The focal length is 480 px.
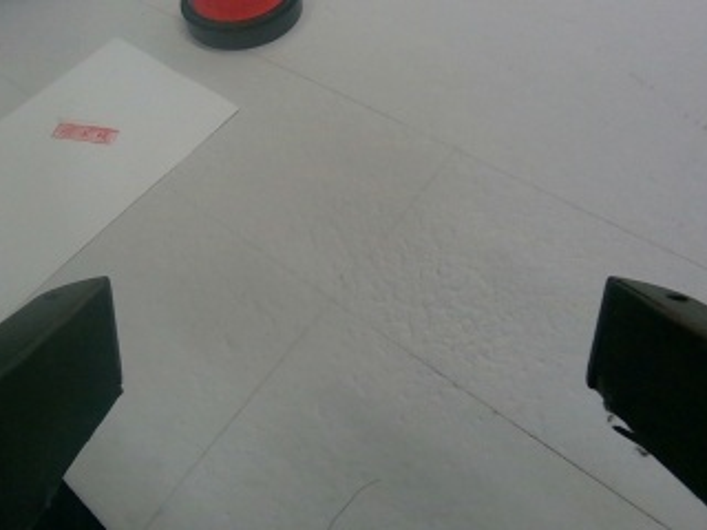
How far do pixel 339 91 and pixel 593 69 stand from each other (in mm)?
123

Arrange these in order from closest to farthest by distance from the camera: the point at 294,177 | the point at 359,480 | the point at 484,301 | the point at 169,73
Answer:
the point at 359,480
the point at 484,301
the point at 294,177
the point at 169,73

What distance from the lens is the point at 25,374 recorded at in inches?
2.31

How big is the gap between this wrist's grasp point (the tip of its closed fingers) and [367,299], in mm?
74

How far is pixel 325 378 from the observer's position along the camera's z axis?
0.560ft

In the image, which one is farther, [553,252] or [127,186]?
[127,186]

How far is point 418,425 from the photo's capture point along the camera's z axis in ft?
0.535

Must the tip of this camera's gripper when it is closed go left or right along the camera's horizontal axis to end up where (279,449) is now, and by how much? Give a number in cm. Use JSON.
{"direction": "left", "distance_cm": 2.3}

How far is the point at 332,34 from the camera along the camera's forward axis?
0.858 feet

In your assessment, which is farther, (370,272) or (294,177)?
(294,177)

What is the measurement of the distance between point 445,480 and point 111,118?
8.88 inches

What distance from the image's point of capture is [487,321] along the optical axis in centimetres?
18.0

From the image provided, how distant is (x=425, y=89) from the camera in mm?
239

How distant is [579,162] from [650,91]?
0.187ft

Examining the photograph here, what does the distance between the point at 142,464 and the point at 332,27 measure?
0.234m

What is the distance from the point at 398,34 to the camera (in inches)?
10.22

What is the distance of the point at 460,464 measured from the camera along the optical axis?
157 millimetres

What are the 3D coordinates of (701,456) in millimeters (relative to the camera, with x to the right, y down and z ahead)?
(51, 28, 75)

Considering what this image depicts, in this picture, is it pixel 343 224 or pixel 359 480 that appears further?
pixel 343 224

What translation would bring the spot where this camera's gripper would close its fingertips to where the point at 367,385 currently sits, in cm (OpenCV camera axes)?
(0.7, 3.6, 5.7)

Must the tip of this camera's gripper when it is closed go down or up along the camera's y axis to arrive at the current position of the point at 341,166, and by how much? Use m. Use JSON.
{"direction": "up", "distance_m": 0.051}

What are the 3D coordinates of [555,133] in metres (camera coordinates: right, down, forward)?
(0.090, -0.059, 0.223)

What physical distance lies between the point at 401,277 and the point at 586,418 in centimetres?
7.8

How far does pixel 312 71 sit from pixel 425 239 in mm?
114

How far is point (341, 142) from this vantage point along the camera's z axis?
0.224 metres

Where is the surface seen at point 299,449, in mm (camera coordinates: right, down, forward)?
(-18, 62, 160)

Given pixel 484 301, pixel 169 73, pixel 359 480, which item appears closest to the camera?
pixel 359 480
